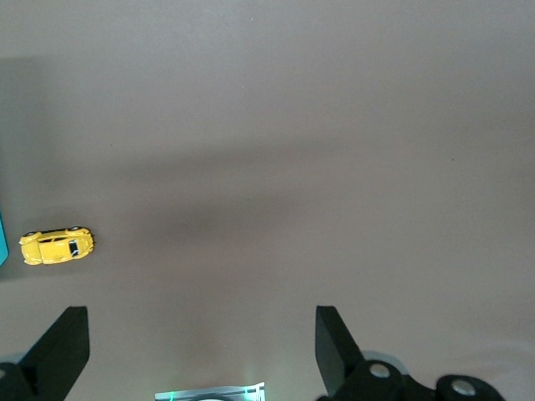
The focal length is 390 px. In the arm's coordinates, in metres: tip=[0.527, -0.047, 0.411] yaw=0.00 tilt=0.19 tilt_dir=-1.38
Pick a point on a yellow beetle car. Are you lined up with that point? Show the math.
Yellow beetle car: at (58, 246)
Where the gripper would land: (209, 141)
Error right in the image ≈ -0.204 m
Error up in the image ≈ -0.132 m
Image right, in the arm's axes = (cos(yaw), sin(yaw)) = (cos(0.00), sin(0.00)) = (1.000, 0.000)
Image up, in the arm's axes = (-sin(yaw), cos(yaw)) = (0.000, 1.000)
Move = error right * image right + error up * image up = -0.204 * (1.000, 0.000) + (-0.132) * (0.000, 1.000) = (-0.204, -0.132) m
Goal = tip + move = (0.527, -0.047) + (-0.204, -0.132) = (0.323, -0.179) m
Distance to move = sqrt((-0.204)^2 + (-0.132)^2) = 0.243 m
Lined up (within 0.02 m)? 0.243 >= 0.02, so no
